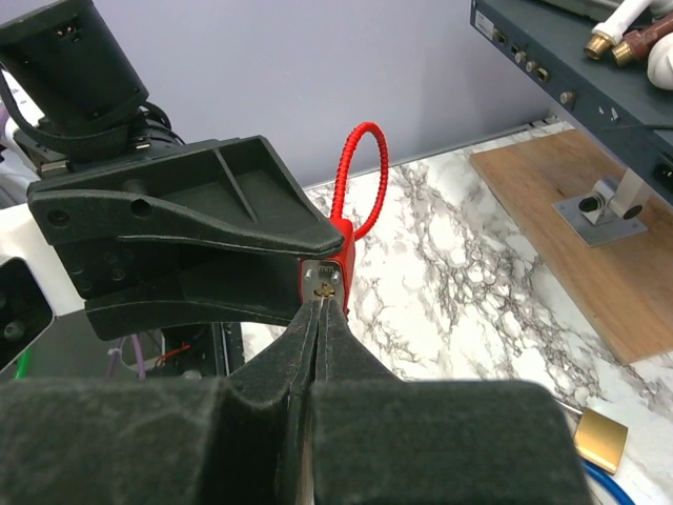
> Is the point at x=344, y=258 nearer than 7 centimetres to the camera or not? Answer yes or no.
no
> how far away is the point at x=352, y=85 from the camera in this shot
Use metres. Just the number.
0.723
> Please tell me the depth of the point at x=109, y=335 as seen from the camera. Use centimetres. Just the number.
19.9
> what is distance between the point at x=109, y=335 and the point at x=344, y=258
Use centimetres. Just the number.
12.7
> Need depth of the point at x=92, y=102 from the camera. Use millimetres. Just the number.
221
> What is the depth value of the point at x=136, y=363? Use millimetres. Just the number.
595
